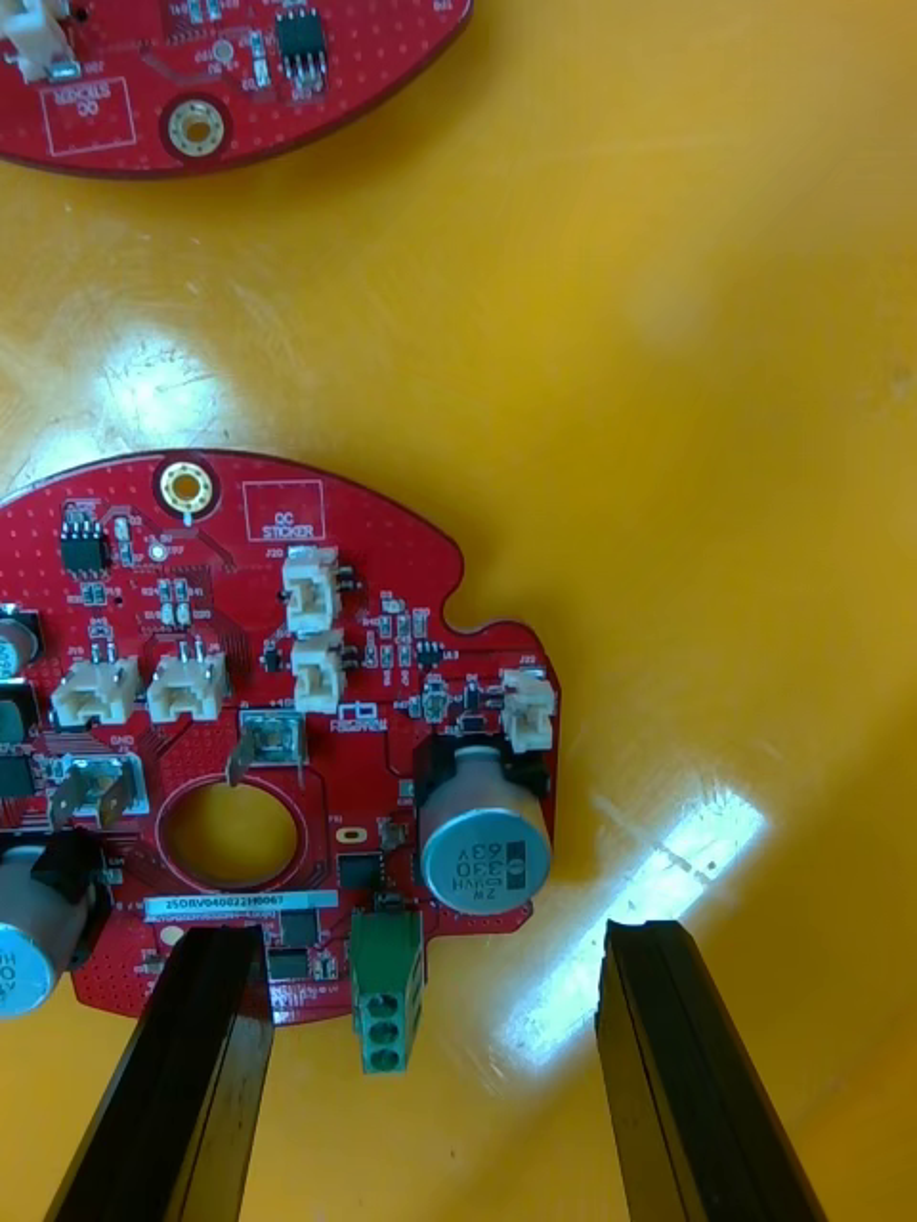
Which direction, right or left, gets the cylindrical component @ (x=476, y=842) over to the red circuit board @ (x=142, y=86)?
Left.
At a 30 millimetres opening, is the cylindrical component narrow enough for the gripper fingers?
Yes.
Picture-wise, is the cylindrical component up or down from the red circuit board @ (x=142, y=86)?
Down.
